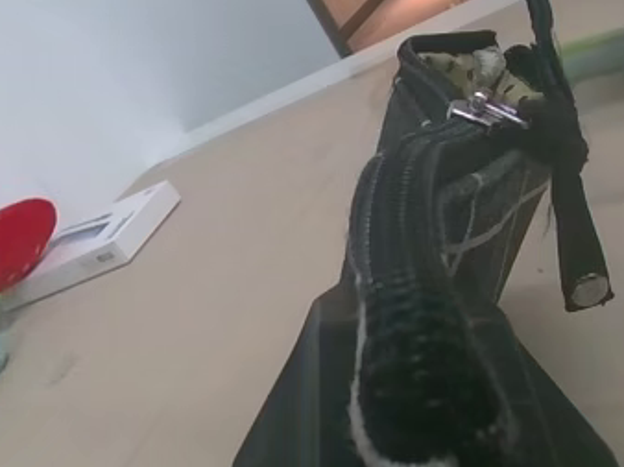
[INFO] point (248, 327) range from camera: 36 centimeters.
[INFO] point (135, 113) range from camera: 84 centimeters.
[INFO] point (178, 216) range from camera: 61 centimeters.
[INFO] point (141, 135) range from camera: 84 centimeters.
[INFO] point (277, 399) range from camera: 7 centimeters.
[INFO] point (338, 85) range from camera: 71 centimeters.
